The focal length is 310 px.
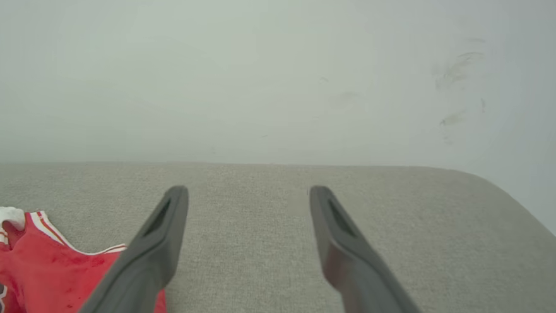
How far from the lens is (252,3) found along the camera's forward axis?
0.542m

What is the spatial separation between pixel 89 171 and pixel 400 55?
569mm

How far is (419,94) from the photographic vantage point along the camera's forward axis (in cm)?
62.3

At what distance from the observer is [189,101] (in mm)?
614

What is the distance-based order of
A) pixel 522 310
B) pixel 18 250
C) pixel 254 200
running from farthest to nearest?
pixel 254 200
pixel 522 310
pixel 18 250

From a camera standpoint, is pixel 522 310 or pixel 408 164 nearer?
pixel 522 310

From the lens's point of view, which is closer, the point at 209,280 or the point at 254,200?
the point at 209,280

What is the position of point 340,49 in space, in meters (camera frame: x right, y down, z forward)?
(0.110, -0.192, 0.581)

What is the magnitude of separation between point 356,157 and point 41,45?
669mm

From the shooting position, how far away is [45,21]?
53.6 centimetres

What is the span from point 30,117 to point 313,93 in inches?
23.82

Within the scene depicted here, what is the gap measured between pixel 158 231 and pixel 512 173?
82.5 centimetres

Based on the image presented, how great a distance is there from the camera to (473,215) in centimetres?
39.9

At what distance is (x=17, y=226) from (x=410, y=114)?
659 millimetres

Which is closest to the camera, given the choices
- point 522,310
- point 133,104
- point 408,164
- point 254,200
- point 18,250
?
point 18,250

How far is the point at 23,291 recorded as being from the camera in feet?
0.657

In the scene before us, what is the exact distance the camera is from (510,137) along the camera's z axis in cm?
66.7

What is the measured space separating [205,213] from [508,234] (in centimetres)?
35.5

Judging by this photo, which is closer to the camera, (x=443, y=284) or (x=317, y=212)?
(x=317, y=212)

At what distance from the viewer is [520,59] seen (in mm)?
599

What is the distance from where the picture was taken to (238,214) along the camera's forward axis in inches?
14.43

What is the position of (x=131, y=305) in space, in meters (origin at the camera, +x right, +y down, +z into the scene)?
(-0.032, 0.033, 0.063)

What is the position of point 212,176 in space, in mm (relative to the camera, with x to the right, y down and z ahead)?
(-97, 30, 451)
